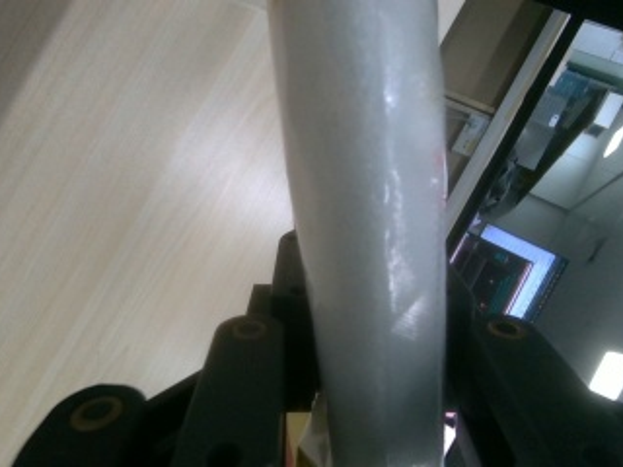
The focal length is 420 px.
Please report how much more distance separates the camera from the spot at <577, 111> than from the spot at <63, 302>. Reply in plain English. Roughly 1.697 m.
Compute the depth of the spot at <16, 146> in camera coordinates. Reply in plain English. Roughly 0.172 m.
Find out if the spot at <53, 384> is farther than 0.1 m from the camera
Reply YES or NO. YES
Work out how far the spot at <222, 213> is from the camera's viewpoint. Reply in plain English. It's roughly 0.349 m from the lens.
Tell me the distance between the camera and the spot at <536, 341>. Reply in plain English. Its depth is about 0.070 m.
